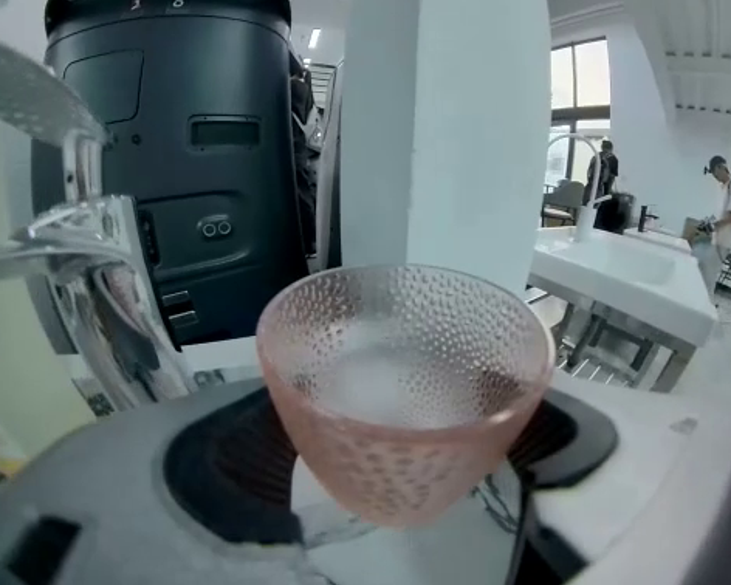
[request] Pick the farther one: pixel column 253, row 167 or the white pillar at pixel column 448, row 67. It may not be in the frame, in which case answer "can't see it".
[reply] pixel column 253, row 167
